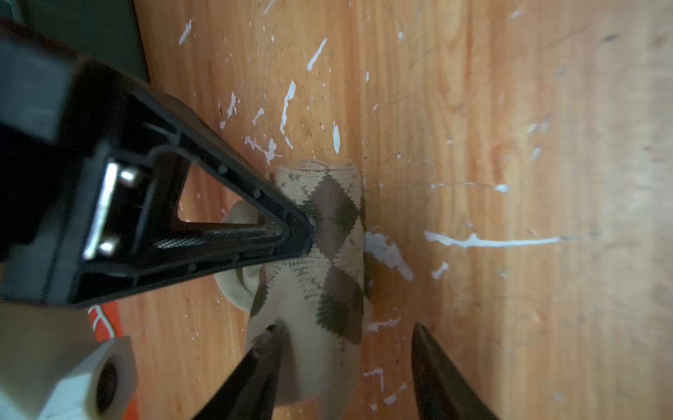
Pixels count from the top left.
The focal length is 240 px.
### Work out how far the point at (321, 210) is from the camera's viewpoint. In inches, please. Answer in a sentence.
Its depth is about 4.4 inches.

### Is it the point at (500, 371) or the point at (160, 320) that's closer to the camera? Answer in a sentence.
Pretty sure it's the point at (500, 371).

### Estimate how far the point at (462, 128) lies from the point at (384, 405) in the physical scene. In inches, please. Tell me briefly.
About 6.1 inches apart.

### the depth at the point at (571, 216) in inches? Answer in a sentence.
Its depth is about 3.4 inches.

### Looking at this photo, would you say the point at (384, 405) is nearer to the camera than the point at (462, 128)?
no

